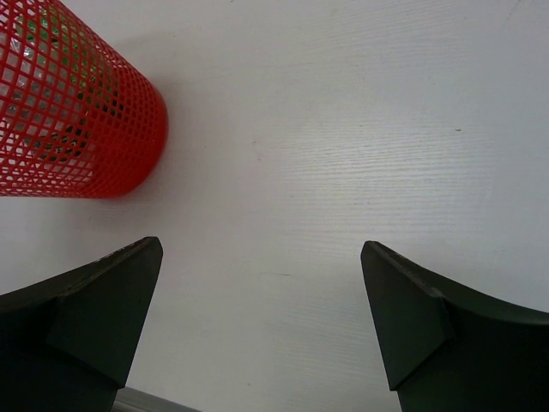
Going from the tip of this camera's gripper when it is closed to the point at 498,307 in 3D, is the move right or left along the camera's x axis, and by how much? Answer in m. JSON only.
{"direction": "right", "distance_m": 0.057}

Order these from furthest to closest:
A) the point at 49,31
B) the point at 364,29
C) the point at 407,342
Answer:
1. the point at 364,29
2. the point at 49,31
3. the point at 407,342

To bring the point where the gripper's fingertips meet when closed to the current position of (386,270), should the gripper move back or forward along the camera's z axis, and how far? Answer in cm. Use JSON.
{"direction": "back", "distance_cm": 3.2}

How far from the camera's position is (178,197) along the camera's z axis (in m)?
0.411

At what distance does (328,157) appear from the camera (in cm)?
34.1

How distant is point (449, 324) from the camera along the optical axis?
0.075 m

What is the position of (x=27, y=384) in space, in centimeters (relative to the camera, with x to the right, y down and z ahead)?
(-5.4, 3.8, 7.3)

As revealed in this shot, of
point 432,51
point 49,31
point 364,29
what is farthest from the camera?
point 364,29

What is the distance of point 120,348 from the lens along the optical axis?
112 mm

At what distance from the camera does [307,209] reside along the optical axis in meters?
0.343

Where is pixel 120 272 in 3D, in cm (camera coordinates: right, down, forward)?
(-5.2, 2.1, 11.2)

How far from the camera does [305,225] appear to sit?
0.342 meters

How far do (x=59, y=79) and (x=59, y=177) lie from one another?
10.6 centimetres

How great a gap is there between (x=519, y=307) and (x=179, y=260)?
1.192 feet

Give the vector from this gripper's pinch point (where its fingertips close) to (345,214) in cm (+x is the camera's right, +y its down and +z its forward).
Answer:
(7.5, -1.4, 17.8)

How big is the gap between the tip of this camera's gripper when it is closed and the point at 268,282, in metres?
0.208

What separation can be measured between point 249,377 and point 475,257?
24.4 cm

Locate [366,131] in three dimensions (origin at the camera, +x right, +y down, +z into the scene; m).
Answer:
(0.090, -0.078, 0.330)

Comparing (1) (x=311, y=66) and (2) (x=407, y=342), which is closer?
(2) (x=407, y=342)

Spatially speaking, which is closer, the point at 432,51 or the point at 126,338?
the point at 126,338

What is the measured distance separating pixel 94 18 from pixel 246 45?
30.4 cm

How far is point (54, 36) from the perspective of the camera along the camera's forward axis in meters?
0.281

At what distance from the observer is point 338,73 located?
350 millimetres

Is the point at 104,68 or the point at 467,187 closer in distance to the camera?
the point at 467,187

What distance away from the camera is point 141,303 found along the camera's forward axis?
0.129 metres

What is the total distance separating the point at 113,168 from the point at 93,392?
0.324 metres

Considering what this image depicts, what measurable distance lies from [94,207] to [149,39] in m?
0.249
